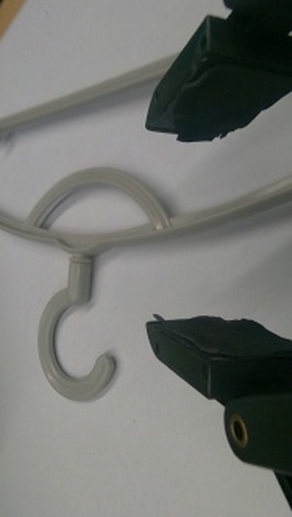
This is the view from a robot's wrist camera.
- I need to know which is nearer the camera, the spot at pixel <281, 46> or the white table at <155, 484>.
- the spot at pixel <281, 46>
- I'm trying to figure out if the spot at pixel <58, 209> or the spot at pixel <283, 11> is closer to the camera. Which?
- the spot at pixel <283, 11>
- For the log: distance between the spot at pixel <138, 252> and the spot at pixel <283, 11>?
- roughly 135 mm
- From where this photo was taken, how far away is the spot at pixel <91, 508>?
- roughly 180 mm
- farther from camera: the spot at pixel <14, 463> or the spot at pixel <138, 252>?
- the spot at pixel <14, 463>
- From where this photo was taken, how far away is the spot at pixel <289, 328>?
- roughly 137 mm
